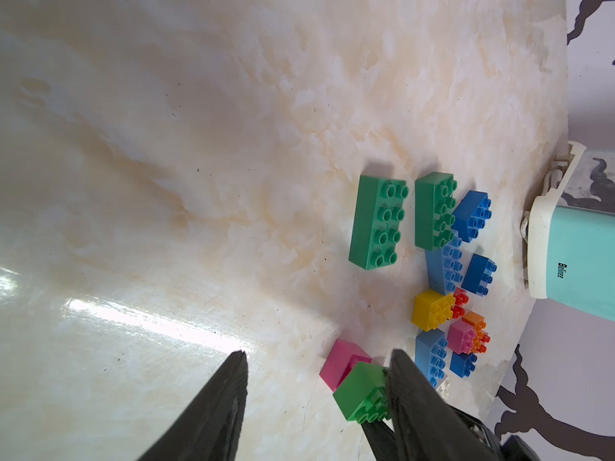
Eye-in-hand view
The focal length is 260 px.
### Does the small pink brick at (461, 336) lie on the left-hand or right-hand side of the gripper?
Right, as far as I can tell.

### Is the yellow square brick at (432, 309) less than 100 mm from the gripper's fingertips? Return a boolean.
False

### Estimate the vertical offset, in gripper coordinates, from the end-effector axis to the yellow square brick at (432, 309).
It's 10.9 cm down.

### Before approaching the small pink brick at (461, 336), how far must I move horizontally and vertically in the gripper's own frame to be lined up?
Move the gripper 19.7 cm right and 19.7 cm down.

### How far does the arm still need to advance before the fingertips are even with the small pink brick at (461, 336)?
Approx. 18.1 cm.

